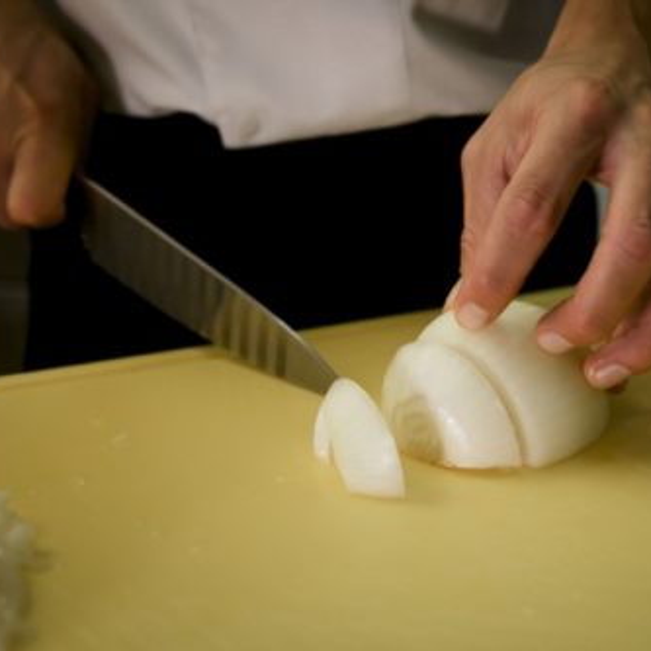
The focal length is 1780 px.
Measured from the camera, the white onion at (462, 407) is 65.1 centimetres away.
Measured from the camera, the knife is 74.1 centimetres away.
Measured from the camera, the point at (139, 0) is 78.1 centimetres away.
